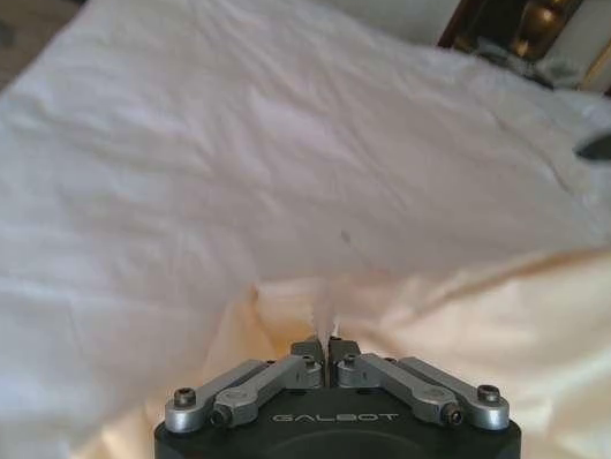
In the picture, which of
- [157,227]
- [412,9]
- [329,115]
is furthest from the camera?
[412,9]

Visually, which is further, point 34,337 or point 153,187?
point 153,187

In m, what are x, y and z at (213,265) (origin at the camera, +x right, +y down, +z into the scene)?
(-0.089, 0.035, 0.438)

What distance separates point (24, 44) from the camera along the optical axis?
1905 mm

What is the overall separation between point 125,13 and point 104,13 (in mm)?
41

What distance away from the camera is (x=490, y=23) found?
3430 millimetres

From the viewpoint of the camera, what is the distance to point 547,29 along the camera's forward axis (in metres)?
2.377

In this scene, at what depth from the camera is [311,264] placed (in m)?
0.501

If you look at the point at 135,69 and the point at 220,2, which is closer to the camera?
the point at 135,69

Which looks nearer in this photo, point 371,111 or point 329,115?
point 329,115

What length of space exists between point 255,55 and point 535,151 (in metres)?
0.704

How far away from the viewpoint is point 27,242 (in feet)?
1.204

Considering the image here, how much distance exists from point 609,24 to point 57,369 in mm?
2816

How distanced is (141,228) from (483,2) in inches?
147.57

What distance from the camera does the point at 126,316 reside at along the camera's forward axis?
13.81 inches

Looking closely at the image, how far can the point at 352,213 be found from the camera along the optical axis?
61.2 centimetres

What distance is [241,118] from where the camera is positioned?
2.241ft

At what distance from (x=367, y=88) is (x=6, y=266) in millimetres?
867

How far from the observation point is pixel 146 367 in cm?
32.7

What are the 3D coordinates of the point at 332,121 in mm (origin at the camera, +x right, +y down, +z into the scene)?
(46, -185, 788)

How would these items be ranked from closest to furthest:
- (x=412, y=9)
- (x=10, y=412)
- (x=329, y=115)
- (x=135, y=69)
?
(x=10, y=412)
(x=135, y=69)
(x=329, y=115)
(x=412, y=9)

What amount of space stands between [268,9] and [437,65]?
692mm

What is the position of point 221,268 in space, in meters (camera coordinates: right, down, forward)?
(-0.081, 0.038, 0.440)
